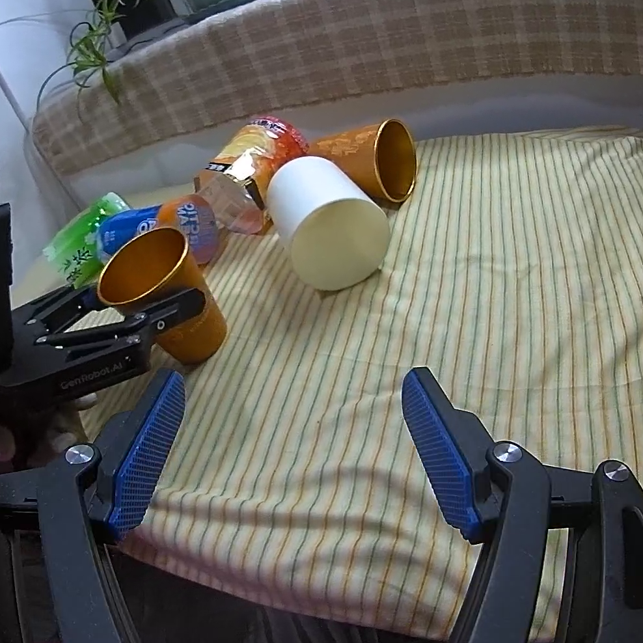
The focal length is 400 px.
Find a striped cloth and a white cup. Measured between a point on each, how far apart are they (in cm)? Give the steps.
Striped cloth: pixel (563, 278), depth: about 22.5 cm
White cup: pixel (332, 232), depth: about 26.4 cm
Gap across the image: about 15.8 cm
Depth gap = 26.4 - 22.5 = 3.9 cm
Total distance = sqrt(gap across the image^2 + depth gap^2) = sqrt(15.8^2 + 3.9^2) = 16.3 cm
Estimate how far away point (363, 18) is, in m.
0.346
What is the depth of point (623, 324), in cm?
18.3
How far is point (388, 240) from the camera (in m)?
0.280
